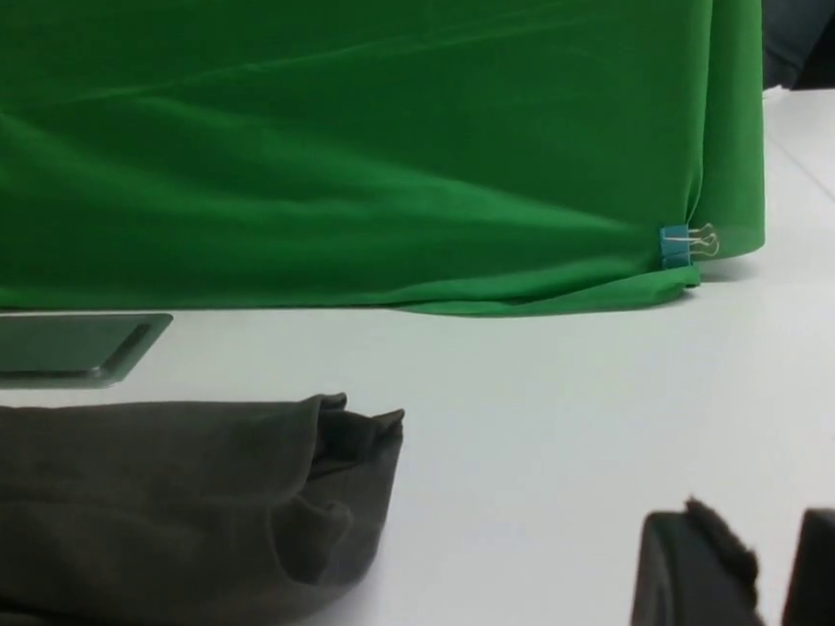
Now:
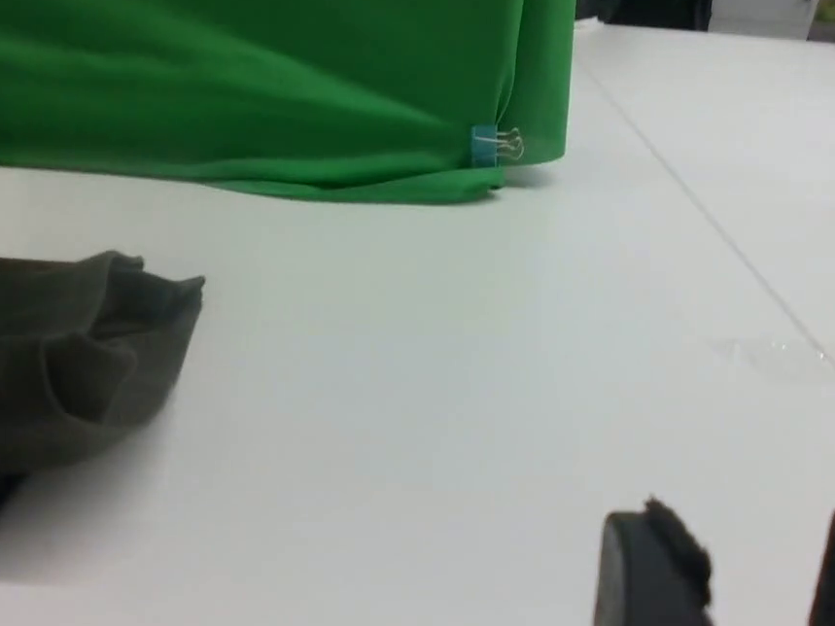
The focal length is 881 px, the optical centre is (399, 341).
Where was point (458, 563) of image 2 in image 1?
out of view
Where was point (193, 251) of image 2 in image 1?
[390, 379]
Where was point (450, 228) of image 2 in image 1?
[647, 336]
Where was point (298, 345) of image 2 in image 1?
[502, 476]
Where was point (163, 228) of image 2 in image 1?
[363, 360]
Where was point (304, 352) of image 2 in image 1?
[509, 483]
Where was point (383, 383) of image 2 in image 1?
[593, 514]
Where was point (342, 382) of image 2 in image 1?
[550, 515]
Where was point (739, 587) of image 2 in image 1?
out of view
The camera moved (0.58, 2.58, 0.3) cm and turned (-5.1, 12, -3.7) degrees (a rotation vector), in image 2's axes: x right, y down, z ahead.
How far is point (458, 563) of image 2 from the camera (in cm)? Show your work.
Match in image 1: out of view, so can't triangulate
Depth ≈ 32.8 cm
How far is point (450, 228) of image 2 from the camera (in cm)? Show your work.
Match in image 1: (647, 336)
Lens distortion: small
Without the rotation = (647, 336) rotated by (5.1, -12, 3.7) degrees = (459, 268)
Disparity in y = 268 - 228 = 40 px
Pixels from centre = 268 - 341 = -73 px
Depth = (focal length × move down - pixels from centre × move ahead) / disparity = (881 × 2.58 - (-73) × 0.3) / 40 = (2272.98 - (-21.9)) / 40 = 2294.88 / 40 = 57.4 cm
